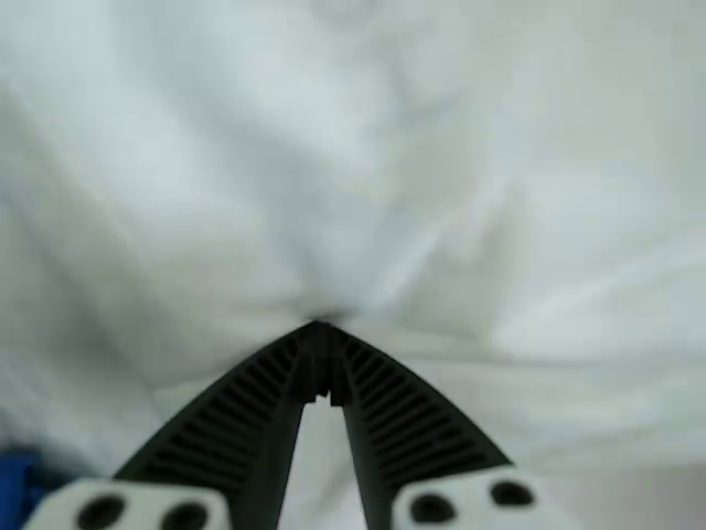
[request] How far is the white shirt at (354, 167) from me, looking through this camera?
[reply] 0.109 metres
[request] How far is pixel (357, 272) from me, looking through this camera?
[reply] 0.120 metres
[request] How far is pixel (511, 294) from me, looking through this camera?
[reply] 0.123 metres
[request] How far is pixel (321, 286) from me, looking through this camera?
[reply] 0.123 metres
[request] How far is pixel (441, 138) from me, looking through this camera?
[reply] 0.108 metres
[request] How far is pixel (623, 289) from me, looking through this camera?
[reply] 0.122 metres
